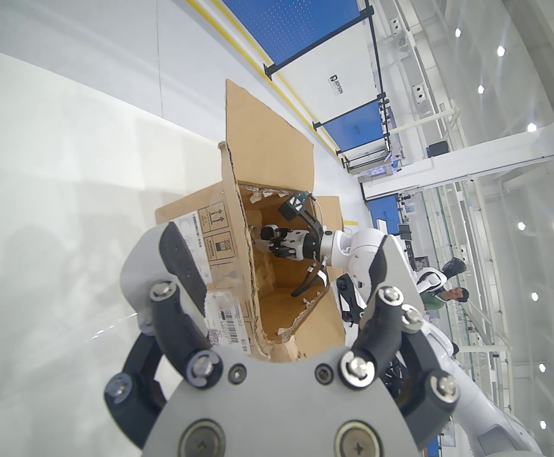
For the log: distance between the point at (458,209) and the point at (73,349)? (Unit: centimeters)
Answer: roughly 712.7 centimeters
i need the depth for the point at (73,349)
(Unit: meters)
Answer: roughly 0.215 meters
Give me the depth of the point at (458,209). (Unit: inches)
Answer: roughly 209.5 inches
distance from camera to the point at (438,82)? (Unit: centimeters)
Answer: roughly 457.1 centimeters
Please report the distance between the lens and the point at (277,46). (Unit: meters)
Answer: roughly 2.009 meters
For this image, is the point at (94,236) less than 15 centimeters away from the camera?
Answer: no
